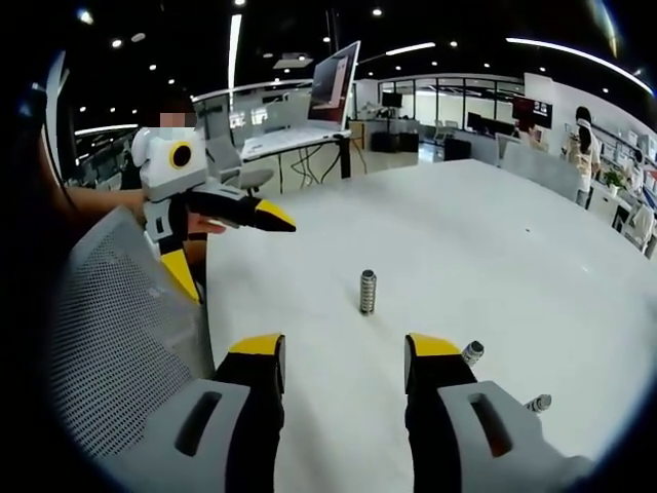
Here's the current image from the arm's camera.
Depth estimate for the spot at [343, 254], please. ~12.8 in
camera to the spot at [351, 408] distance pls ~5.6 in
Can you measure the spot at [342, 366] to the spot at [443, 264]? ~8.0 in
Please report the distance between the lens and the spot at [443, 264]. ~11.3 in
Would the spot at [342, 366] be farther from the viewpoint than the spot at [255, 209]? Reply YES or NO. NO
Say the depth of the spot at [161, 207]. ~6.5 in
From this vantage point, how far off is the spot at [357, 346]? ~7.7 in
